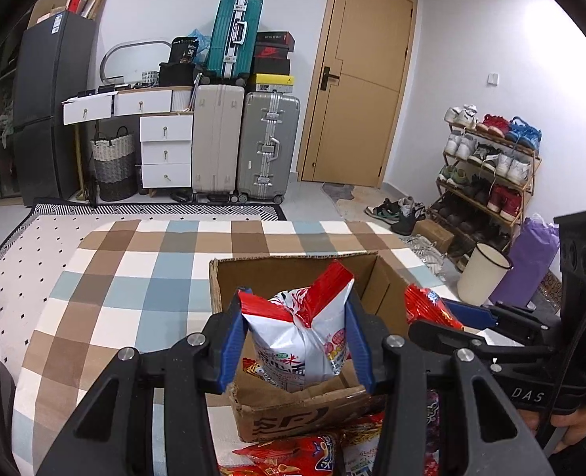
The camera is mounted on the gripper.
larger camera distance the point at (457, 267) or the point at (386, 190): The point at (386, 190).
real distance the point at (457, 267) to the point at (155, 67): 251 centimetres.
distance from camera to the point at (155, 67): 124 centimetres.
the point at (338, 182) vs the point at (199, 259) farther: The point at (338, 182).
the point at (338, 182) ↔ the point at (309, 33) distance: 144 centimetres.
more distant of the point at (381, 157) / the point at (309, 33): The point at (381, 157).
true distance the point at (199, 259) to the point at (381, 157): 232 centimetres.
